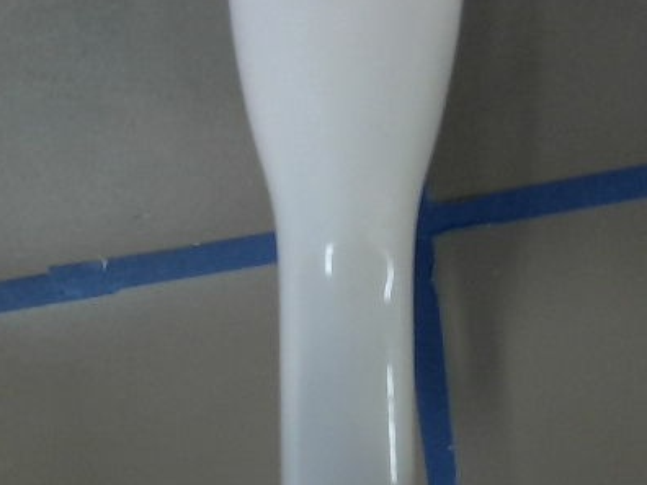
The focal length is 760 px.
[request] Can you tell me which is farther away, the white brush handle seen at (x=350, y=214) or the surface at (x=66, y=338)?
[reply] Comparing the surface at (x=66, y=338) and the white brush handle seen at (x=350, y=214), the more distant object is the surface at (x=66, y=338).
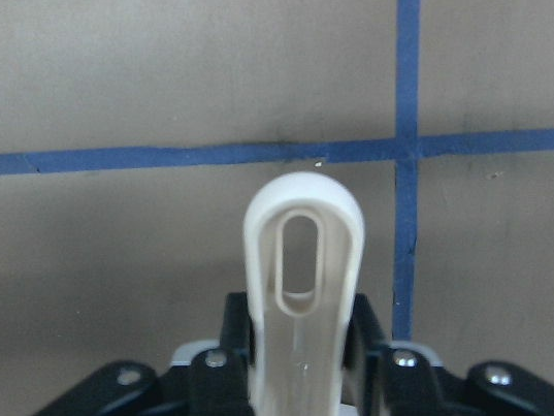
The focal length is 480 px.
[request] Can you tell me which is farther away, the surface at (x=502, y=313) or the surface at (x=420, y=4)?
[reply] Comparing the surface at (x=420, y=4) and the surface at (x=502, y=313), the more distant object is the surface at (x=502, y=313).
